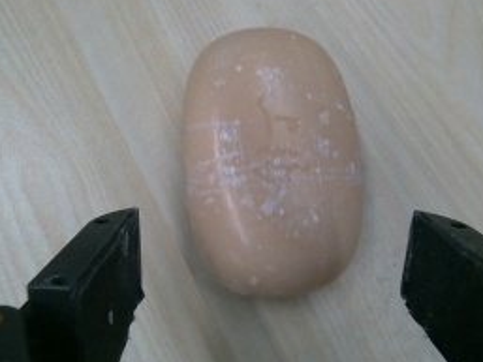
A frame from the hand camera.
Q: I'd like the real length of the peach-coloured oval soap bar, please. In centimetres, please. Leave out the unit.
A: 8.9
Q: More than 10 centimeters wide: is that true of the peach-coloured oval soap bar?
A: no
